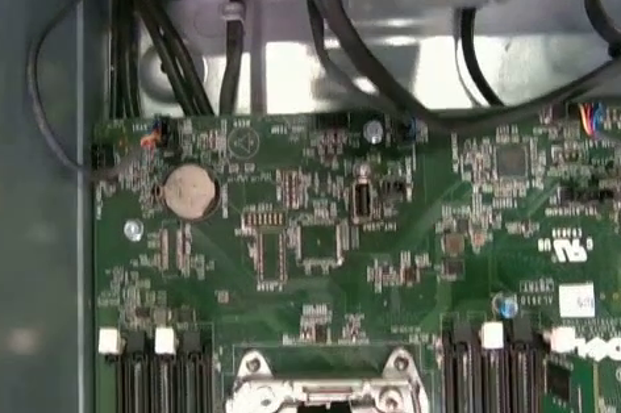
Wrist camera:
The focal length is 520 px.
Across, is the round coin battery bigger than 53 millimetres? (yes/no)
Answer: no
